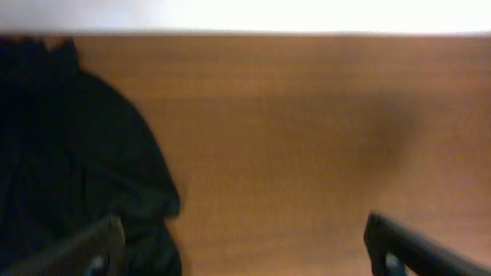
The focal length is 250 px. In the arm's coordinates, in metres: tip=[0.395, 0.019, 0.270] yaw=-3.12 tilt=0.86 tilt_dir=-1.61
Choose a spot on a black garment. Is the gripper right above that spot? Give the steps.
Black garment: pixel (84, 172)
Where the gripper would land: (230, 239)
Error right in the image ~ -0.208 m
Error up in the image ~ 0.086 m
Image right, in the arm's axes = (cos(yaw), sin(yaw)) = (cos(-3.12), sin(-3.12)) = (-1.000, -0.022)
Image up, in the arm's axes = (-sin(yaw), cos(yaw)) = (0.022, -1.000)
Move = error right * image right + error up * image up = -0.208 * (-1.000, -0.022) + 0.086 * (0.022, -1.000) = (0.210, -0.081) m
Goal = tip + move = (0.395, 0.019) + (0.210, -0.081) = (0.605, -0.062) m
Distance to move = sqrt(0.210**2 + (-0.081)**2) = 0.225 m
Lined up (within 0.02 m)? 0.225 >= 0.02, so no
